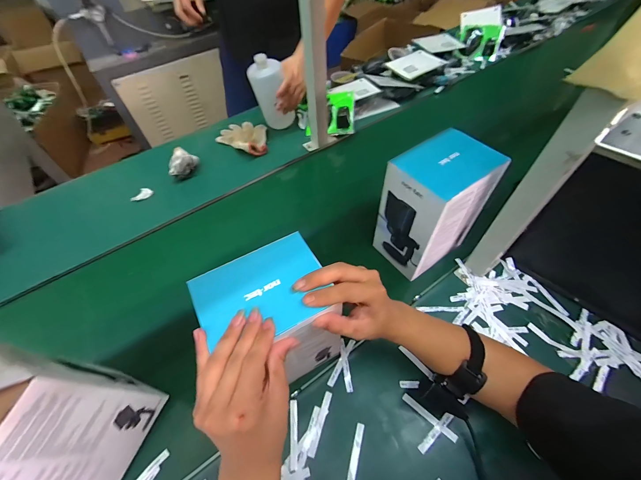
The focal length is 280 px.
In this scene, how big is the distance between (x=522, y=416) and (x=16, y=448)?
1.833ft

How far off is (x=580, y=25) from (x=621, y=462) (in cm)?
156.5

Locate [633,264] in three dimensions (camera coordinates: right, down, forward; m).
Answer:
(0.522, 0.040, 0.476)

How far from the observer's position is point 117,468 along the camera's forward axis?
40.2 cm

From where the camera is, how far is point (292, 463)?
41.0 cm

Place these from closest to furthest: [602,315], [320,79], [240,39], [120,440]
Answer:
[120,440] → [602,315] → [320,79] → [240,39]

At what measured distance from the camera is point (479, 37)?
43.40 inches

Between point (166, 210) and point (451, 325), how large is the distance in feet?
2.360

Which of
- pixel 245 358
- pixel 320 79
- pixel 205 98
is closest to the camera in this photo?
pixel 245 358

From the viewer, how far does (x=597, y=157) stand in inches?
14.38

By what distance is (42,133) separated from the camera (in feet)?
6.508

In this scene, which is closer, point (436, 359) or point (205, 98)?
point (436, 359)

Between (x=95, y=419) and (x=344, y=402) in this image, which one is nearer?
(x=95, y=419)

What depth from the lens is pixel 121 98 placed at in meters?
1.479

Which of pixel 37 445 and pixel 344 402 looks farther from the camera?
pixel 344 402

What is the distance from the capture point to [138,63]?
1.467 m

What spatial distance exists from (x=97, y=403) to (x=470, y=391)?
18.77 inches

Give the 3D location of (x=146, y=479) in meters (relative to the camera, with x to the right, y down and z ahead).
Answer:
(-0.256, 0.352, 0.418)

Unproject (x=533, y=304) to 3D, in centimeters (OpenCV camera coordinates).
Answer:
(39.8, 12.1, 53.3)

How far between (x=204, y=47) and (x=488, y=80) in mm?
1358

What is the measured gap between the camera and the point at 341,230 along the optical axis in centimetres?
98.0

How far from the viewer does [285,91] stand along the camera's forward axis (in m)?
0.815

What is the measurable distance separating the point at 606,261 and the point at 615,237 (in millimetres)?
69
